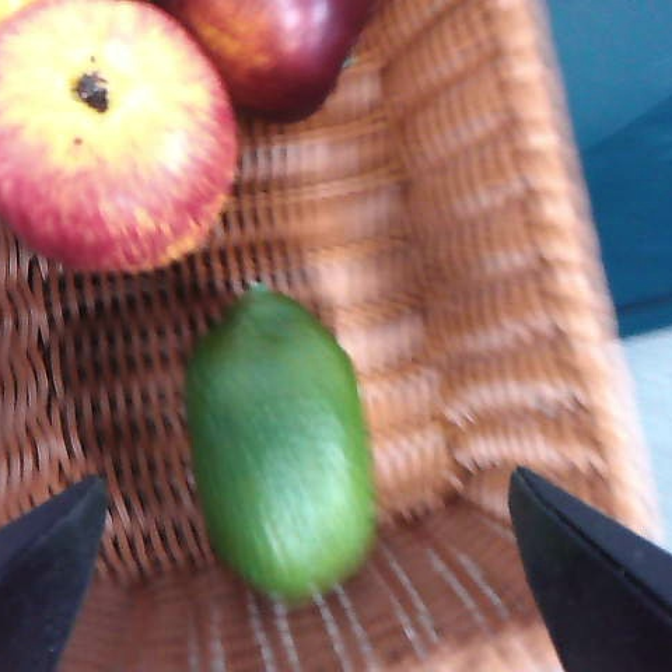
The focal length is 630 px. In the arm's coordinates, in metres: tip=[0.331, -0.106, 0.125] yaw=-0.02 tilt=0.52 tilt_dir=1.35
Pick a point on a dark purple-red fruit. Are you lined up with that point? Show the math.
Dark purple-red fruit: at (273, 48)
Going straight down, the gripper lands at: (297, 475)
Offset right in the picture ~ -0.005 m
Offset up in the picture ~ 0.117 m
Picture right, in the arm's axes = (cos(yaw), sin(yaw)) = (cos(-0.02), sin(-0.02)) = (1.000, -0.020)
Picture up, in the arm's axes = (-sin(yaw), cos(yaw)) = (0.020, 1.000)
Move = offset right * picture right + offset up * picture up = -0.005 * (1.000, -0.020) + 0.117 * (0.020, 1.000) = (-0.003, 0.117) m
New position = tip + move = (0.331, -0.106) + (-0.003, 0.117) = (0.328, 0.011) m
Length of the move = sqrt((-0.003)**2 + 0.117**2) = 0.117 m
Lined up (within 0.02 m)? 0.117 >= 0.02, so no
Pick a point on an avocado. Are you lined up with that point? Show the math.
Avocado: at (279, 445)
Going straight down, the gripper lands at: (297, 475)
Offset right in the picture ~ -0.004 m
Offset up in the picture ~ 0.007 m
Picture right, in the arm's axes = (cos(yaw), sin(yaw)) = (cos(-0.02), sin(-0.02)) = (1.000, -0.020)
Picture up, in the arm's axes = (-sin(yaw), cos(yaw)) = (0.020, 1.000)
Move = offset right * picture right + offset up * picture up = -0.004 * (1.000, -0.020) + 0.007 * (0.020, 1.000) = (-0.004, 0.007) m
New position = tip + move = (0.331, -0.106) + (-0.004, 0.007) = (0.327, -0.099) m
Length of the move = sqrt((-0.004)**2 + 0.007**2) = 0.008 m
Lined up (within 0.02 m)? 0.008 < 0.02, so yes
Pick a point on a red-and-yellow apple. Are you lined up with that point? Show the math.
Red-and-yellow apple: at (97, 133)
Going straight down, the gripper lands at: (297, 475)
Offset right in the picture ~ -0.049 m
Offset up in the picture ~ 0.081 m
Picture right, in the arm's axes = (cos(yaw), sin(yaw)) = (cos(-0.02), sin(-0.02)) = (1.000, -0.020)
Picture up, in the arm's axes = (-sin(yaw), cos(yaw)) = (0.020, 1.000)
Move = offset right * picture right + offset up * picture up = -0.049 * (1.000, -0.020) + 0.081 * (0.020, 1.000) = (-0.047, 0.082) m
New position = tip + move = (0.331, -0.106) + (-0.047, 0.082) = (0.284, -0.024) m
Length of the move = sqrt((-0.047)**2 + 0.082**2) = 0.095 m
Lined up (within 0.02 m)? 0.095 >= 0.02, so no
